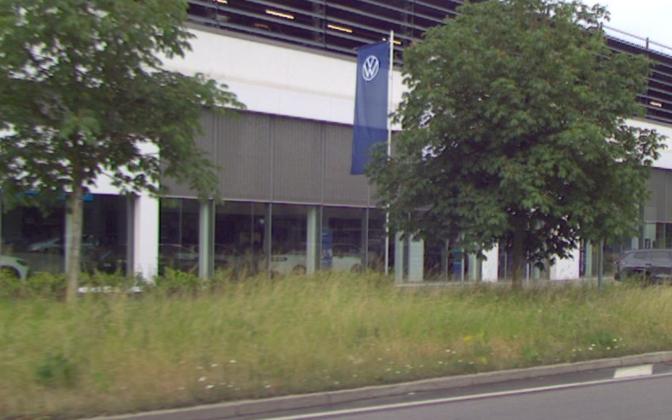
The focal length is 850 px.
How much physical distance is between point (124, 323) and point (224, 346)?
1606mm

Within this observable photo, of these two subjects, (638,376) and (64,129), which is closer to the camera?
(638,376)

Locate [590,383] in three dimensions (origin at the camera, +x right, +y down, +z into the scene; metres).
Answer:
(3.07, 2.01, 9.98)

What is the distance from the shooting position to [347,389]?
8.91 metres

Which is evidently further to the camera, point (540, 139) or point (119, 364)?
point (540, 139)

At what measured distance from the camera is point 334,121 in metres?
32.3

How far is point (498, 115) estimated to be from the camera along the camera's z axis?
53.9 feet

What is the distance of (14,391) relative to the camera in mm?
7588

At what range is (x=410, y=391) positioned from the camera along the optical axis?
9359mm

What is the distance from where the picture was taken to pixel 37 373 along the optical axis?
808cm

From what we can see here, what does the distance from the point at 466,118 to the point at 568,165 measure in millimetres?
2178

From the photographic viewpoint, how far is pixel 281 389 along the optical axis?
8648mm

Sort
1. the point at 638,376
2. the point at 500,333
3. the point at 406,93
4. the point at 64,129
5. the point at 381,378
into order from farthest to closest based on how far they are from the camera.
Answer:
1. the point at 406,93
2. the point at 64,129
3. the point at 500,333
4. the point at 638,376
5. the point at 381,378

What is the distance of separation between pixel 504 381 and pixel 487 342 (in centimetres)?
125

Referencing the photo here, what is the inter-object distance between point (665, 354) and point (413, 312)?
13.0ft

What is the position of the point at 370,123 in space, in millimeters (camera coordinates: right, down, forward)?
(1055, -2532, 25976)

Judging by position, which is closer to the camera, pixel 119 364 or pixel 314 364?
pixel 119 364

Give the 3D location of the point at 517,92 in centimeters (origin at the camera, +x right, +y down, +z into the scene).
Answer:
(363, -225, 1690)

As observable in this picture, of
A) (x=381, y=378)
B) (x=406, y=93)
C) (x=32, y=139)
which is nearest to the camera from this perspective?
(x=381, y=378)

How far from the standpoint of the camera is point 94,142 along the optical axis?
45.0 feet

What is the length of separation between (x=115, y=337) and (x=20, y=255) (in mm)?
22811

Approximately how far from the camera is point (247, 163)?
2990 centimetres

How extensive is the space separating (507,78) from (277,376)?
967 centimetres
